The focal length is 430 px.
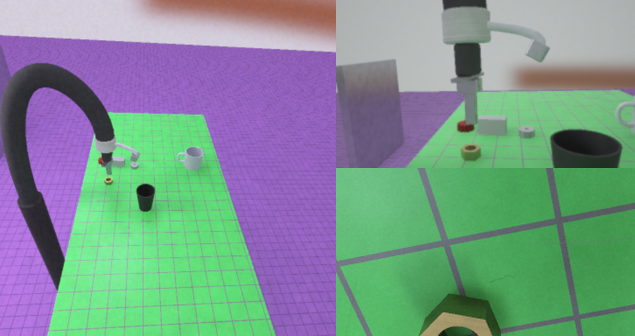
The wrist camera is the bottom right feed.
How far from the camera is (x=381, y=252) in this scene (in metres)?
0.20

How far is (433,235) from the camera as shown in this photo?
7.58 inches

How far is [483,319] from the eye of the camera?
188mm

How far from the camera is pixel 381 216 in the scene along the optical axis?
7.52 inches

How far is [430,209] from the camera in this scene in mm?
188

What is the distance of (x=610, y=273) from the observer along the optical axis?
7.58 inches

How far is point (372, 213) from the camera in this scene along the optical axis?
0.626ft

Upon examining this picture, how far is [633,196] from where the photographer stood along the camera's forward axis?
17.7 centimetres
